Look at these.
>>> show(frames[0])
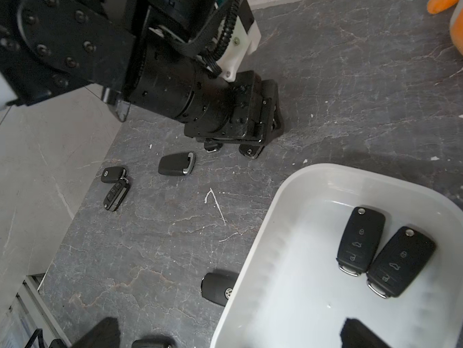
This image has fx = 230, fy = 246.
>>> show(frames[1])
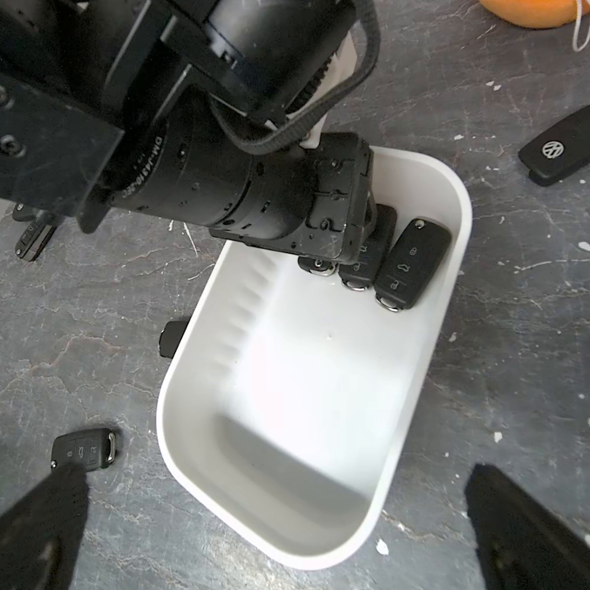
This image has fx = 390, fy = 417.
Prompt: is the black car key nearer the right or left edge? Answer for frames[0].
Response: right

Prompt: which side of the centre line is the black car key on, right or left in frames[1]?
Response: right

